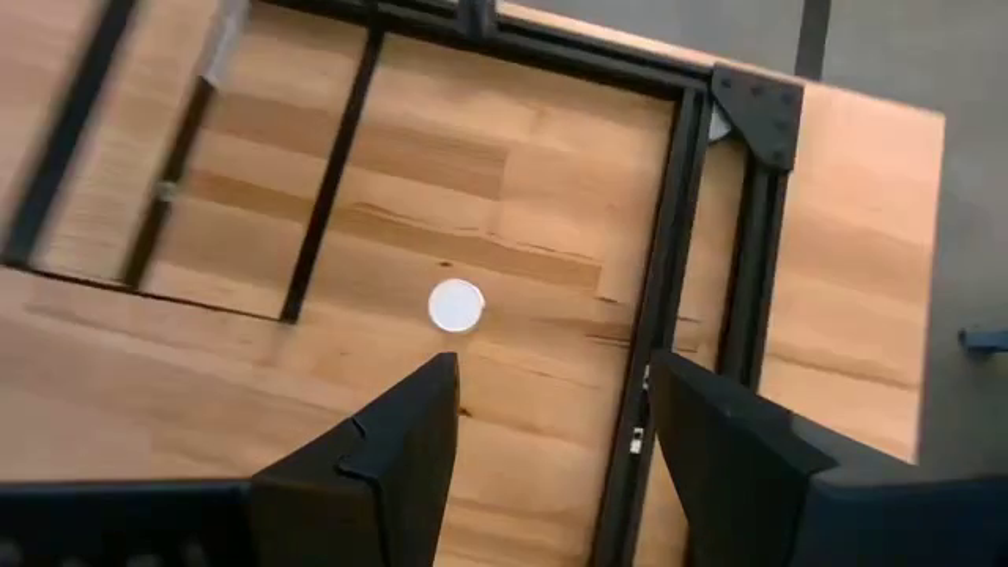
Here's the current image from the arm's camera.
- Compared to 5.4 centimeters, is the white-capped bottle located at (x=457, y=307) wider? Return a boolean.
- false
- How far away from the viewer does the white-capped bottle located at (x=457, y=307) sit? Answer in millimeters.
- 316 millimeters
